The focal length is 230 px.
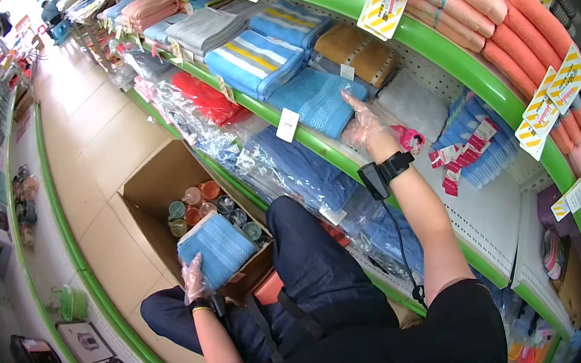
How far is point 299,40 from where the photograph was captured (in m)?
0.490

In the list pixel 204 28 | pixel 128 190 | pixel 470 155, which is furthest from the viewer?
pixel 128 190

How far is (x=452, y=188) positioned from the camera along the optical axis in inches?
17.88

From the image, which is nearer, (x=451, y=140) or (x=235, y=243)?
(x=451, y=140)

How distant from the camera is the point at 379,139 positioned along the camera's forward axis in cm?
38.5

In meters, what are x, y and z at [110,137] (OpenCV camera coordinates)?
(-1.319, -0.293, 1.264)

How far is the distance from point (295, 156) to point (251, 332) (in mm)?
517

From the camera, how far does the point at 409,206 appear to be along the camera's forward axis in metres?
0.378

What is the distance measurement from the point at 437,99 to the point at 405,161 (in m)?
0.277

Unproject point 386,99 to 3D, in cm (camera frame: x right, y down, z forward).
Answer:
(23.5, -19.4, 49.3)

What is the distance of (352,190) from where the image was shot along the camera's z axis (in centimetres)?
68.4

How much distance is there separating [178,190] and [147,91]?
28.51 inches

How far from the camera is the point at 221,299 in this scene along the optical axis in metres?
0.520

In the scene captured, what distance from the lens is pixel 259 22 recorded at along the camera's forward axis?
0.500 m

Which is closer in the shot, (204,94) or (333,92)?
(333,92)

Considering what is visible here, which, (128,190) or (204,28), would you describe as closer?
(204,28)

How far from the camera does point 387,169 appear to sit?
1.271 ft

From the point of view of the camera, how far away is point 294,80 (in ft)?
1.670

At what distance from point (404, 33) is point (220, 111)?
685mm

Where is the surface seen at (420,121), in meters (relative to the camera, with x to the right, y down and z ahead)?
(0.319, -0.141, 0.478)

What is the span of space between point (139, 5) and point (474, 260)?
1334mm

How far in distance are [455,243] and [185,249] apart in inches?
25.81

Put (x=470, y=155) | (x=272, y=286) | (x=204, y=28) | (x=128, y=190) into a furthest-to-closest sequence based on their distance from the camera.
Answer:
(x=128, y=190) → (x=272, y=286) → (x=204, y=28) → (x=470, y=155)
